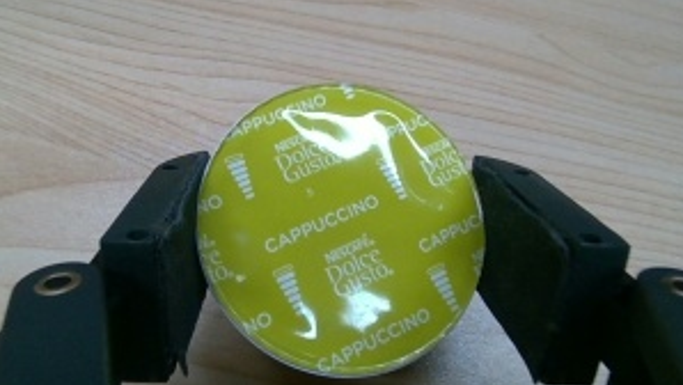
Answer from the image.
Point (x=319, y=179) sits 7.8 cm from the camera.
The depth at point (x=629, y=21) is 19.3 cm.
Relative to the camera, point (x=500, y=10) sits at a depth of 18.6 cm.
The estimated depth of point (x=230, y=65) from the camera is 15.4 cm.
As for point (x=338, y=17) and point (x=528, y=280), the farther away is point (x=338, y=17).
Point (x=250, y=205) sits 7.7 cm from the camera.
